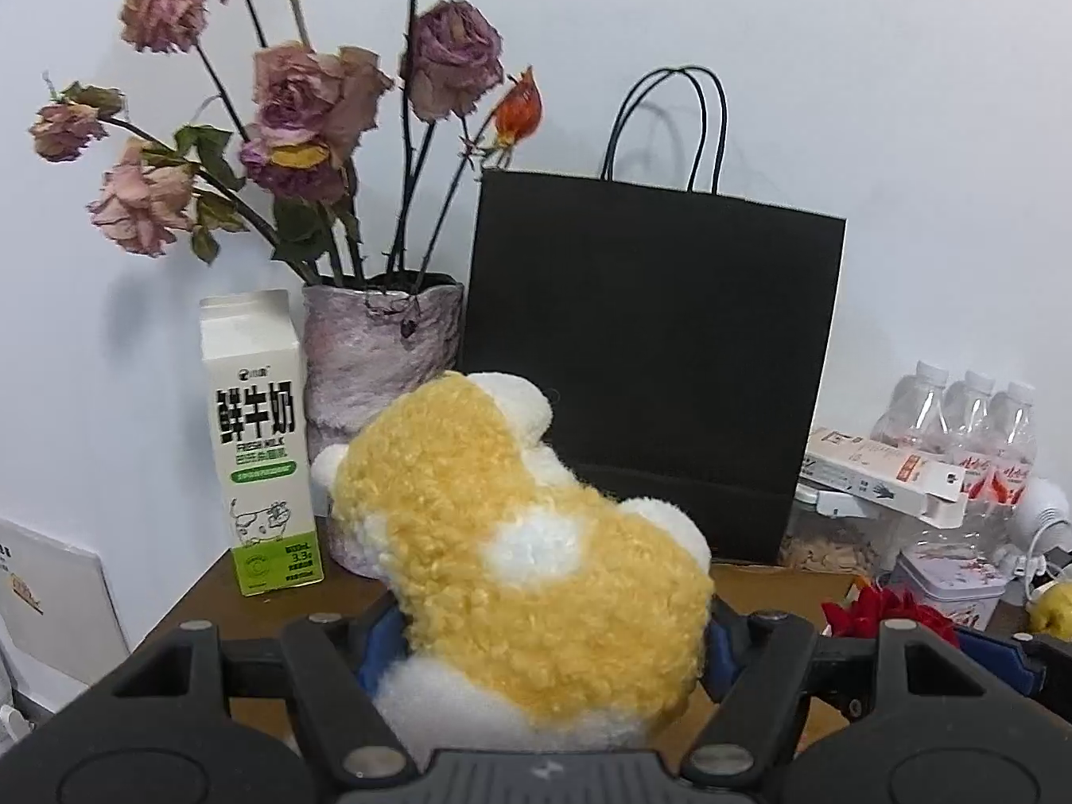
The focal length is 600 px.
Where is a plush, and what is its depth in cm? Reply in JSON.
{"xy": [554, 607], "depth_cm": 10.1}
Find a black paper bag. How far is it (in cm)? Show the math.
Position in the image: (670, 320)
Endpoints: (464, 331), (816, 392)
Span in pixels = √((816 − 464)² + (392 − 331)²) = 357 px
Physical span ≈ 24.8 cm
Distance from the camera = focal length × physical span / span in pixels = 600 × 24.8 / 357 = 41.7 cm
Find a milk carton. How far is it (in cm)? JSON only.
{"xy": [250, 344], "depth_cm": 37.7}
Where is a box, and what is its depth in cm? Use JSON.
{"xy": [917, 484], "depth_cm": 38.3}
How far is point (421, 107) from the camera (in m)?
0.294
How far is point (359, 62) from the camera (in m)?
0.267
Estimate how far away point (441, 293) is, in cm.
41.1
